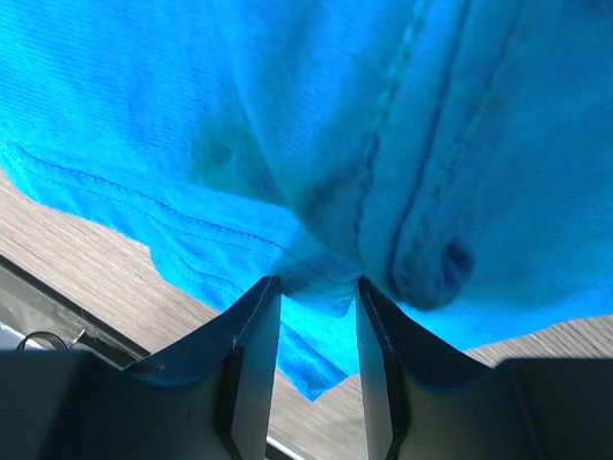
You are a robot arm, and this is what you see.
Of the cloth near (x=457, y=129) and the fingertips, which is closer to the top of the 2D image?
the cloth near (x=457, y=129)
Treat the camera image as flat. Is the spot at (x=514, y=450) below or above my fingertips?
below
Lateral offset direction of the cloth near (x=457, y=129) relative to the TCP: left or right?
right
